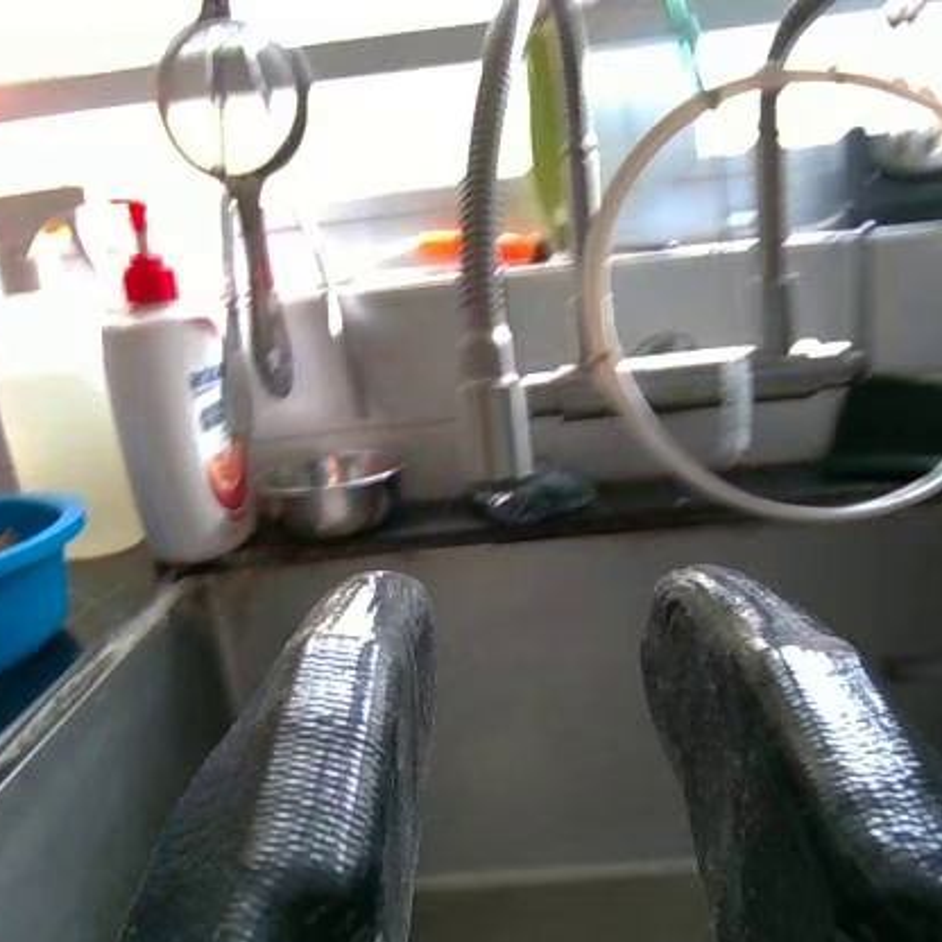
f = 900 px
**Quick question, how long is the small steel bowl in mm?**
80 mm

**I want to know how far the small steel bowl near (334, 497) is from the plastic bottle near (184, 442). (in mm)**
84 mm

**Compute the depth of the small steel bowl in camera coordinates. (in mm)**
497 mm

